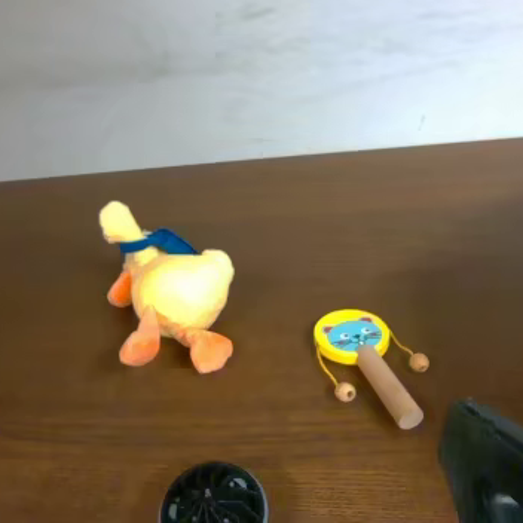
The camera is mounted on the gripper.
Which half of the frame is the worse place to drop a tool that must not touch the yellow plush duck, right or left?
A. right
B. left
B

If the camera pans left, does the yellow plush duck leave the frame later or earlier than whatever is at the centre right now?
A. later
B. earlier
A

